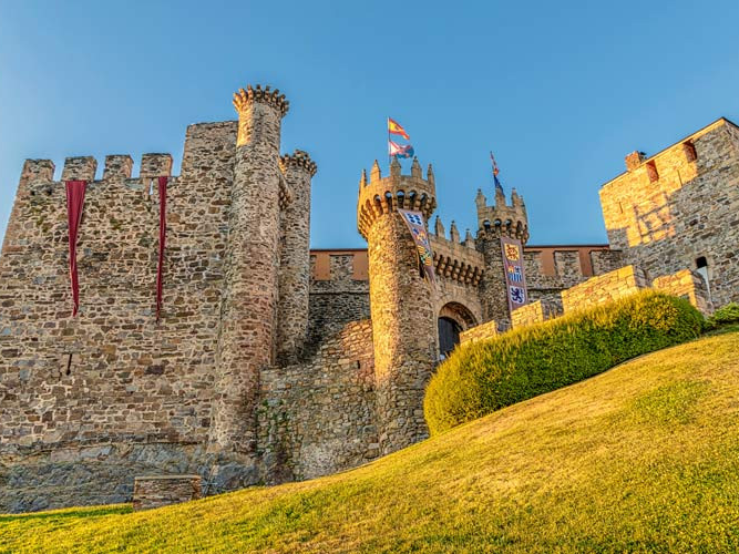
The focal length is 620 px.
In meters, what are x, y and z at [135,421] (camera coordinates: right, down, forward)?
(-7.09, 4.39, 18.79)

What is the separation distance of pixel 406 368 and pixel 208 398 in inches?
247

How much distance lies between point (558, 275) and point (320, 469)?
679 inches

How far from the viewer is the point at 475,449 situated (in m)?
10.1

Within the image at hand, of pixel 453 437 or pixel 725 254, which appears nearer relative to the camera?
pixel 453 437

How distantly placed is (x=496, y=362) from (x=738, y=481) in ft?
25.7

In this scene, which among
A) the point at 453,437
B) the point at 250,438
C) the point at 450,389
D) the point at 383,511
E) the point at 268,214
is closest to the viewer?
the point at 383,511

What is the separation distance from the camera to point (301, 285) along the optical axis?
2280 centimetres

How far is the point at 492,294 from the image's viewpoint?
77.1 feet

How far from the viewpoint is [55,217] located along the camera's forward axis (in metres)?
22.1

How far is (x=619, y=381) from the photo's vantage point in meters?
11.2

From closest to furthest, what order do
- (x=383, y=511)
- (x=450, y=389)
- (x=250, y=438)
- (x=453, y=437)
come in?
1. (x=383, y=511)
2. (x=453, y=437)
3. (x=450, y=389)
4. (x=250, y=438)

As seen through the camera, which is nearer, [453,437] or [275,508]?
[275,508]

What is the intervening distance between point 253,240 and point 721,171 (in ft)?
56.9

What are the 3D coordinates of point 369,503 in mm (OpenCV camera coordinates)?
(0, 3156, 8602)

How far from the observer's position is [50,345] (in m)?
20.0

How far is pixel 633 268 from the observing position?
14973mm

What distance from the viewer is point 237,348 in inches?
736

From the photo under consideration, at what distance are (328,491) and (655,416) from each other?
4975 mm

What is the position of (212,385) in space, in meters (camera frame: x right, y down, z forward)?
(-4.91, 3.37, 19.32)

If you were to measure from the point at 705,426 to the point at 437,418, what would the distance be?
7.59 meters

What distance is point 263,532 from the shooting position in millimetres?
8308

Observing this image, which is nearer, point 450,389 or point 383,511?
point 383,511
